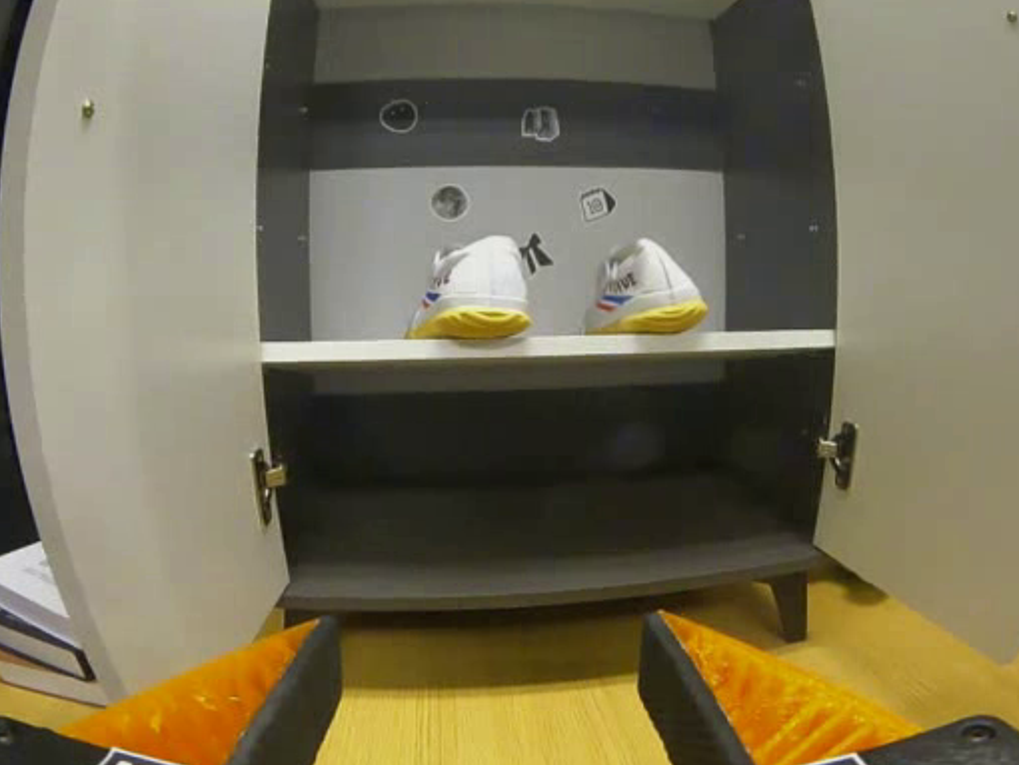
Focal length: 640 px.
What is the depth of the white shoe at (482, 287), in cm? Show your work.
Physical span ≈ 6.7 cm
Edges: (428, 287), (526, 287)
Span in pixels = 526 - 428 = 98 px
Distance from the camera = focal length · physical span / span in pixels = 640 · 6.7 / 98 = 43.8 cm
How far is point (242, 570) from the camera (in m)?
0.361
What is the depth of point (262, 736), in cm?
8.9
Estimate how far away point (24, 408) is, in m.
0.177
